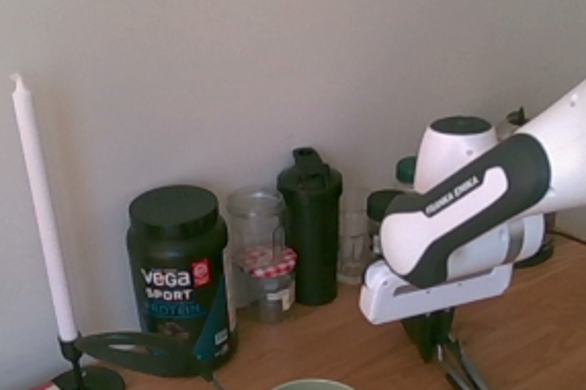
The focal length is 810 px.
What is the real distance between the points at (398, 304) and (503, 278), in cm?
14.6
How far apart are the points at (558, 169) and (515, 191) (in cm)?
4.0
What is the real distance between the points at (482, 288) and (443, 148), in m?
0.232
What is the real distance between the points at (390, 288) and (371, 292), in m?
0.023
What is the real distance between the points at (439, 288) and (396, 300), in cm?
5.8
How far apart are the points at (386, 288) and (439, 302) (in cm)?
8.7
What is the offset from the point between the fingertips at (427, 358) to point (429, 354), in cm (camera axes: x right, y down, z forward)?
0.0, -0.8, -2.0
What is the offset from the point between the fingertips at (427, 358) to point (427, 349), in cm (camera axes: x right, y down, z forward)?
-0.3, -1.4, -2.6
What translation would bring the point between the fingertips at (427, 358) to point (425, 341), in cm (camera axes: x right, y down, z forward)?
-0.8, -2.6, -3.6
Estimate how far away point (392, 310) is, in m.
0.994
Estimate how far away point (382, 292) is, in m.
0.970
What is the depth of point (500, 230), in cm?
81.9
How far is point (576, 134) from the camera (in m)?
0.634
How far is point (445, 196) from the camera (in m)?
0.745
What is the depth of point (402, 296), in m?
0.987
